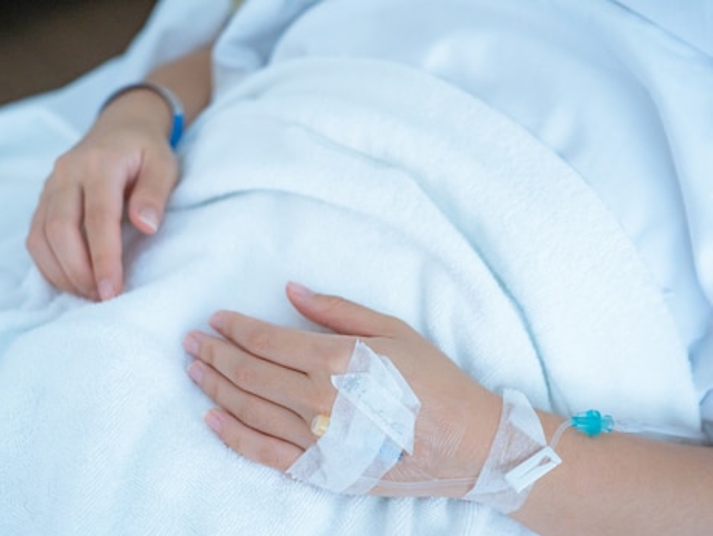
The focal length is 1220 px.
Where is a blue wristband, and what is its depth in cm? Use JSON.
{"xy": [167, 101], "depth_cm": 89.1}
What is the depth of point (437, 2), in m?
0.78
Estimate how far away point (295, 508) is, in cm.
64.4
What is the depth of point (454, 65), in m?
0.76
